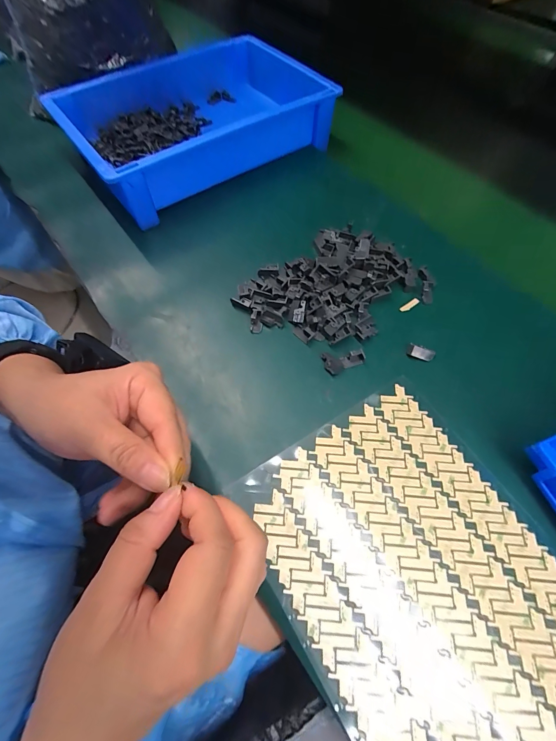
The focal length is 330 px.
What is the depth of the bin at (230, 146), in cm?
42.1
